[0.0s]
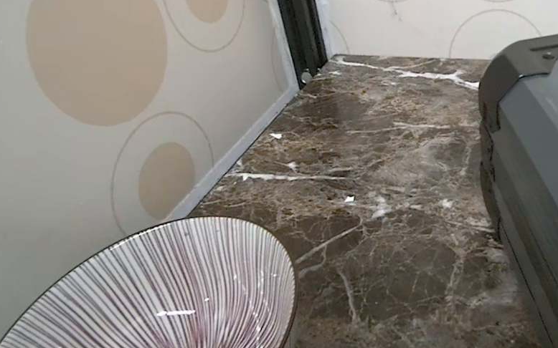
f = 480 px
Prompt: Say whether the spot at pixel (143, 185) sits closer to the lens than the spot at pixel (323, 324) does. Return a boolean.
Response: false

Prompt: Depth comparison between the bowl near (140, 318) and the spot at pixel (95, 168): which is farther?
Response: Of the bowl near (140, 318) and the spot at pixel (95, 168), the one sitting further away is the spot at pixel (95, 168).

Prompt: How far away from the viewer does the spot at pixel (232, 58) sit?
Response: The estimated depth of the spot at pixel (232, 58) from the camera is 48.2 centimeters.

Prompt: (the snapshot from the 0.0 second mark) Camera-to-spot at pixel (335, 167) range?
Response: As far as I can tell, the spot at pixel (335, 167) is 36.3 centimeters from the camera.

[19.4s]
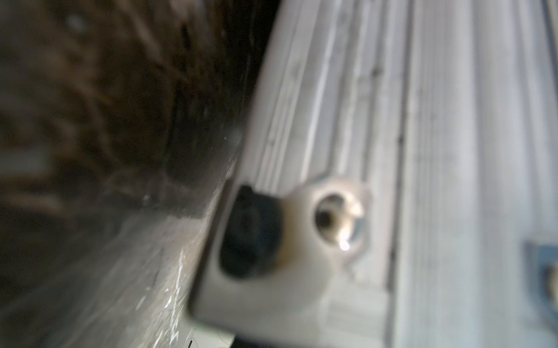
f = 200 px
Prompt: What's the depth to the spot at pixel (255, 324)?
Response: The estimated depth of the spot at pixel (255, 324) from the camera is 5.1 centimeters.

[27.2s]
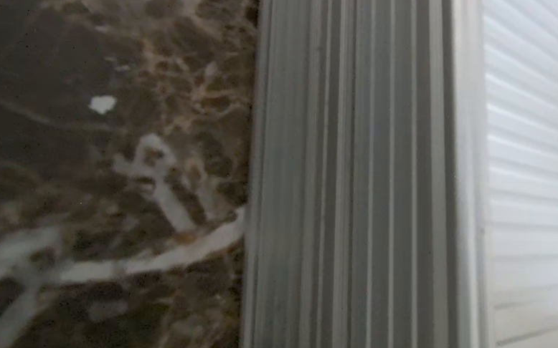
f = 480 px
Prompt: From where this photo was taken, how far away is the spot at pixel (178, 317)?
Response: The spot at pixel (178, 317) lies at roughly 11.1 centimeters from the camera.

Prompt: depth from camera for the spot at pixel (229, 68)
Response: Looking through the camera, the spot at pixel (229, 68) is about 12.2 centimeters away.

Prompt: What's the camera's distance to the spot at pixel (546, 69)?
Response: The camera is separated from the spot at pixel (546, 69) by 8.7 centimeters.

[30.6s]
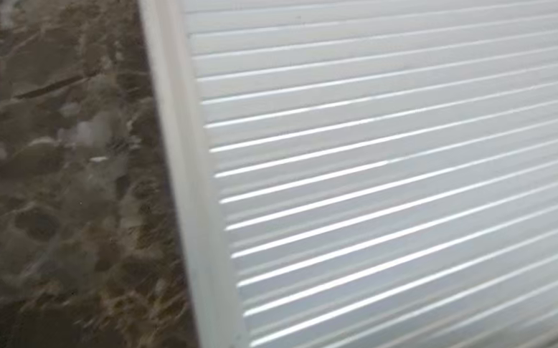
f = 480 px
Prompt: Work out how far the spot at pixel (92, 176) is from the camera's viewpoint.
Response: The camera is separated from the spot at pixel (92, 176) by 16.6 centimeters.

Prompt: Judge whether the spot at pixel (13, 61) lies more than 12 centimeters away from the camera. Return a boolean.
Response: true

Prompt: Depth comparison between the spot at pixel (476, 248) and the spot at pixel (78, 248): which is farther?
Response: As for the spot at pixel (476, 248) and the spot at pixel (78, 248), the farther away is the spot at pixel (78, 248).

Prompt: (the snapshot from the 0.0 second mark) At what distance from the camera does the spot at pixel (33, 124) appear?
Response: The spot at pixel (33, 124) has a depth from the camera of 33.7 centimeters.

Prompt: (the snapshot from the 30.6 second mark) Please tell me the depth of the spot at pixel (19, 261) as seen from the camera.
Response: The spot at pixel (19, 261) sits 15.7 centimeters from the camera.

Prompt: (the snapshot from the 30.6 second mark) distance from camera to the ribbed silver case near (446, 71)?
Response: The estimated depth of the ribbed silver case near (446, 71) from the camera is 11.3 centimeters.

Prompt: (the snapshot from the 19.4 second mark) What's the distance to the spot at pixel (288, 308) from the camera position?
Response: The spot at pixel (288, 308) sits 5.1 centimeters from the camera.

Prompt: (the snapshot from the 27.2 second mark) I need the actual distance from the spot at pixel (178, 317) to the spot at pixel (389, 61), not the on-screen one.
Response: The direct distance between the spot at pixel (178, 317) and the spot at pixel (389, 61) works out to 6.6 centimeters.

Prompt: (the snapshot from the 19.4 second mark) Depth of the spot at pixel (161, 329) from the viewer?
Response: Relative to the camera, the spot at pixel (161, 329) sits at a depth of 11.1 centimeters.

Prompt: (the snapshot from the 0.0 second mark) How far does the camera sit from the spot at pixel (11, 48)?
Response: Measured from the camera, the spot at pixel (11, 48) is 32.2 centimeters away.

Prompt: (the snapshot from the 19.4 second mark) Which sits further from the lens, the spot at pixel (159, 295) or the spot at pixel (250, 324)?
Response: Of the spot at pixel (250, 324) and the spot at pixel (159, 295), the camera is farther from the spot at pixel (159, 295).

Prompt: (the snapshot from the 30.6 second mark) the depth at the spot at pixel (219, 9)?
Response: The estimated depth of the spot at pixel (219, 9) from the camera is 11.3 centimeters.

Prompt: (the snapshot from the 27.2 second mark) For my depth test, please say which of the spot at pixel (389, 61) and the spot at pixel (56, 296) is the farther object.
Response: Comparing how far the spot at pixel (389, 61) and the spot at pixel (56, 296) are from the camera, the farther is the spot at pixel (56, 296).

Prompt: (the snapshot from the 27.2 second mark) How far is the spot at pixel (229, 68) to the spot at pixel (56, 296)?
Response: The distance from the spot at pixel (229, 68) to the spot at pixel (56, 296) is 5.5 centimeters.

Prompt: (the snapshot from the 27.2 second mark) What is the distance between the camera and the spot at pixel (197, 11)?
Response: The distance between the lens and the spot at pixel (197, 11) is 11.9 centimeters.

